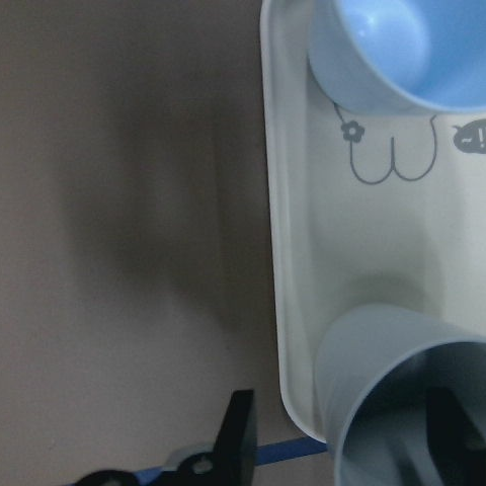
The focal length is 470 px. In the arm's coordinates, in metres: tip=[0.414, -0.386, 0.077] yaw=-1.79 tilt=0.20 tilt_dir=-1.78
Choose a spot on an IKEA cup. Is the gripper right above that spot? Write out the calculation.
IKEA cup: pixel (384, 56)
Spot straight below the gripper: (340, 412)
Gap right in the image ≈ 0.038 m
Gap up in the image ≈ 0.134 m
Image right, in the arm's axes = (cos(yaw), sin(yaw)) = (cos(-1.79), sin(-1.79)) = (-0.217, -0.976)
Image up, in the arm's axes = (-sin(yaw), cos(yaw)) = (0.976, -0.217)
Move = gap right × image right + gap up × image up = 0.038 × (-0.217, -0.976) + 0.134 × (0.976, -0.217) = (0.123, -0.066) m
New position = tip + move = (0.414, -0.386) + (0.123, -0.066) = (0.537, -0.452) m
Length of the move = √(0.123² + (-0.066)²) = 0.140 m
Lined up (within 0.02 m)? 0.140 ≥ 0.02, so no
